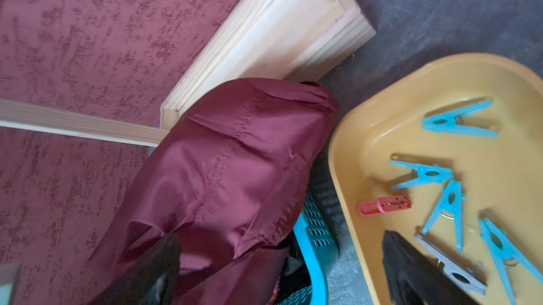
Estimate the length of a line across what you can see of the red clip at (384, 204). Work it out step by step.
Real span ≈ 5.4 cm
Edge pixels: (357, 210), (409, 200)
Span in the image = √((409 − 357)² + (210 − 200)²) = 53 px
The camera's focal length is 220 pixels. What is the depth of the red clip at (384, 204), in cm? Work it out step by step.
Depth = focal length × real span ÷ span in the image = 220 × 5.4 ÷ 53 = 22.4 cm
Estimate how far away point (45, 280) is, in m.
0.561
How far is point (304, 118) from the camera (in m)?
0.217
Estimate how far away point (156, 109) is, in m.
0.779
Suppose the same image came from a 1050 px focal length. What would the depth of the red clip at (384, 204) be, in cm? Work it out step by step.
Depth = focal length × real span ÷ span in the image = 1050 × 5.4 ÷ 53 = 107.0 cm
